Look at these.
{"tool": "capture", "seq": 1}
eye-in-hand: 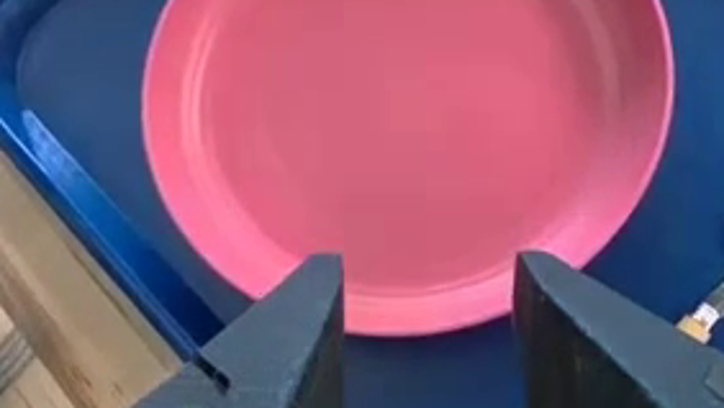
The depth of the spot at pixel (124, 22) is 47.0 cm.
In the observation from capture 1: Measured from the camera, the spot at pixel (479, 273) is 38.2 cm away.
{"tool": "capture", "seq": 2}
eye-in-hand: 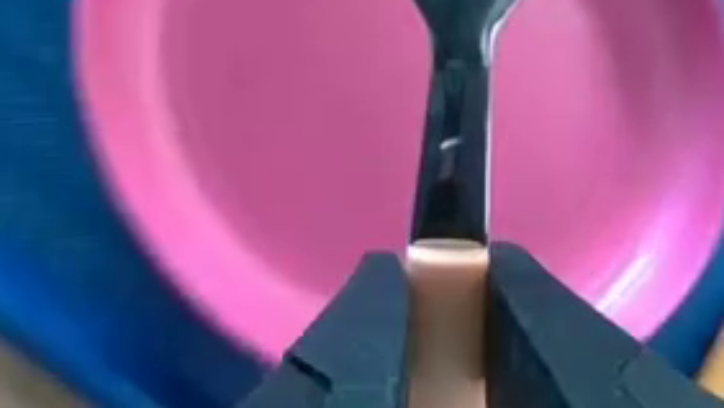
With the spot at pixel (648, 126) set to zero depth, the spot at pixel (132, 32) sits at -7.3 cm.
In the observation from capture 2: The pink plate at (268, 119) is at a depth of 29.3 cm.
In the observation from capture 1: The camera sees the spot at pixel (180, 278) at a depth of 41.7 cm.
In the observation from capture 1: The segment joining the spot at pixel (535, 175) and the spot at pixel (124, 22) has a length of 24.8 cm.
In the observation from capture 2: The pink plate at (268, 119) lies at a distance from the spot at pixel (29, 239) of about 8.9 cm.
